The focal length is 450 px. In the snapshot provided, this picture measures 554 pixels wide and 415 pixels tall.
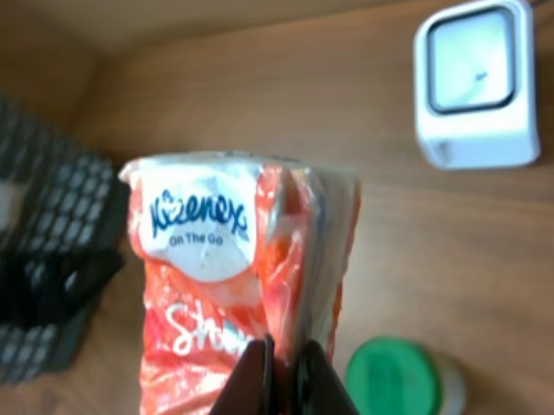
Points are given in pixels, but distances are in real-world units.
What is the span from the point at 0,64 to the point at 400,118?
2.603ft

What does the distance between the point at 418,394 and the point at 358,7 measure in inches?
18.47

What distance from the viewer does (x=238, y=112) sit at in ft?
2.095

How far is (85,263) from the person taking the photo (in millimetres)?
403

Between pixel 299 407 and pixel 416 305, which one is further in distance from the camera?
pixel 416 305

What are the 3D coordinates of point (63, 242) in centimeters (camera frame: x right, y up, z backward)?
(-29.9, -4.9, -63.3)

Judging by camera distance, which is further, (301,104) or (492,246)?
(301,104)

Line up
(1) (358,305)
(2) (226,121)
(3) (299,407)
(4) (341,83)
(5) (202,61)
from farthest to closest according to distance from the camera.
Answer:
(5) (202,61)
(2) (226,121)
(4) (341,83)
(1) (358,305)
(3) (299,407)

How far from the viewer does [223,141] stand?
0.637 m

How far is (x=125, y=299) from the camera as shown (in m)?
0.642

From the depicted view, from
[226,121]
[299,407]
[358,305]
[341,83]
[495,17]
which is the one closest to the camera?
[299,407]

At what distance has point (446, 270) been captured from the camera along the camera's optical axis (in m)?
0.393

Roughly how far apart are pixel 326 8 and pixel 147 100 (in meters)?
0.371

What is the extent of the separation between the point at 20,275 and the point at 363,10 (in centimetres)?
48.3

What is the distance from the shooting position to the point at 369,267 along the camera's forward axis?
0.437 meters

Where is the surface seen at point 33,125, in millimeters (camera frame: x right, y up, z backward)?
(-315, 107, -582)

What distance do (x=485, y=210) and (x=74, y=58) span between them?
90.2 centimetres

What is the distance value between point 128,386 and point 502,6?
0.585 metres

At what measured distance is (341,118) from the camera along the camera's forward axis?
0.522 metres

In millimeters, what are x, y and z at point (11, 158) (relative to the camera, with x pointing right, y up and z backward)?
(-332, 62, -563)

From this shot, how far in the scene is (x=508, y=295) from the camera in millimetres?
357

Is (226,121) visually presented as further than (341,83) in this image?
Yes

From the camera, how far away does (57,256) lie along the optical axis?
14.95 inches
